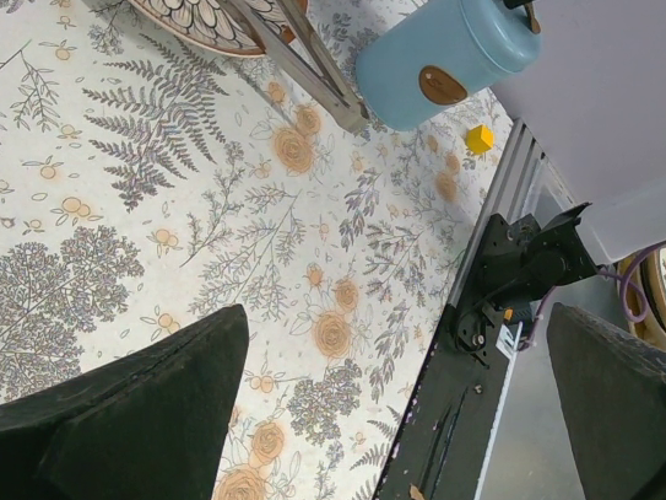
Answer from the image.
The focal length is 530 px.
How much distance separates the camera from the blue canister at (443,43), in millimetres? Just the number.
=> 489
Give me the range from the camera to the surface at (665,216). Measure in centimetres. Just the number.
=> 44.3
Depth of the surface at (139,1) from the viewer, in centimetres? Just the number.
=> 40.4
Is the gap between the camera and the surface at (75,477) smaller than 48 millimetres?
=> No.
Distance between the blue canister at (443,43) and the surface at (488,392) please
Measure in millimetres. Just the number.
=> 375
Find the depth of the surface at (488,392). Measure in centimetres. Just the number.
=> 57.8
